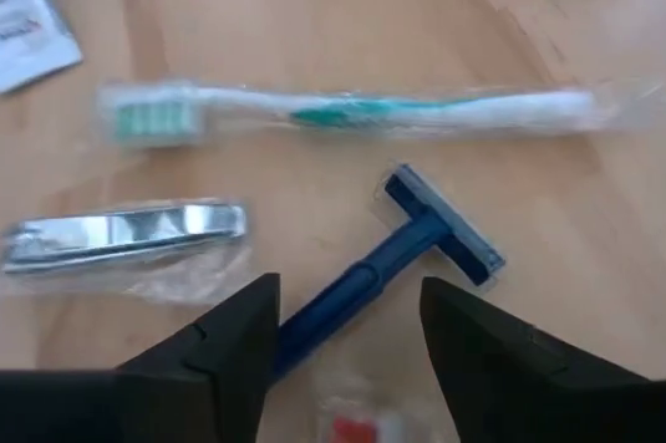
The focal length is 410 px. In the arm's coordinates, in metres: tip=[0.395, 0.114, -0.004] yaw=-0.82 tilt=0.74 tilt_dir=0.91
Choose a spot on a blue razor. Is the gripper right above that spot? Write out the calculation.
Blue razor: at (408, 248)
Where the gripper would land: (359, 289)
Error right in the picture ≈ 0.014 m
Error up in the picture ≈ 0.010 m
Picture right, in the arm's axes = (cos(yaw), sin(yaw)) = (cos(-0.82), sin(-0.82)) = (0.682, -0.731)
Picture up, in the arm's axes = (-sin(yaw), cos(yaw)) = (0.731, 0.682)
Move = error right × picture right + error up × picture up = 0.014 × (0.682, -0.731) + 0.010 × (0.731, 0.682) = (0.017, -0.003) m
New position = tip + move = (0.395, 0.114) + (0.017, -0.003) = (0.412, 0.111) m
Length of the move = √(0.017² + (-0.003)²) = 0.017 m
Lined up (within 0.02 m)? 0.017 < 0.02, so yes
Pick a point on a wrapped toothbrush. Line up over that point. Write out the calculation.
Wrapped toothbrush: at (349, 107)
Where the gripper would land: (359, 289)
Error right in the picture ≈ -0.001 m
Error up in the picture ≈ 0.059 m
Picture right, in the arm's axes = (cos(yaw), sin(yaw)) = (cos(-0.82), sin(-0.82)) = (0.682, -0.731)
Picture up, in the arm's axes = (-sin(yaw), cos(yaw)) = (0.731, 0.682)
Move = error right × picture right + error up × picture up = -0.001 × (0.682, -0.731) + 0.059 × (0.731, 0.682) = (0.042, 0.041) m
New position = tip + move = (0.395, 0.114) + (0.042, 0.041) = (0.437, 0.155) m
Length of the move = √(0.042² + 0.041²) = 0.059 m
Lined up before moving (within 0.02 m)? 0.059 ≥ 0.02, so no
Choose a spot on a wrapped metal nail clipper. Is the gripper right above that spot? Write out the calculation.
Wrapped metal nail clipper: at (125, 232)
Where the gripper would land: (359, 289)
Error right in the picture ≈ -0.071 m
Error up in the picture ≈ 0.019 m
Picture right, in the arm's axes = (cos(yaw), sin(yaw)) = (cos(-0.82), sin(-0.82)) = (0.682, -0.731)
Picture up, in the arm's axes = (-sin(yaw), cos(yaw)) = (0.731, 0.682)
Move = error right × picture right + error up × picture up = -0.071 × (0.682, -0.731) + 0.019 × (0.731, 0.682) = (-0.035, 0.065) m
New position = tip + move = (0.395, 0.114) + (-0.035, 0.065) = (0.360, 0.179) m
Length of the move = √((-0.035)² + 0.065²) = 0.074 m
Lined up (within 0.02 m)? 0.074 ≥ 0.02, so no
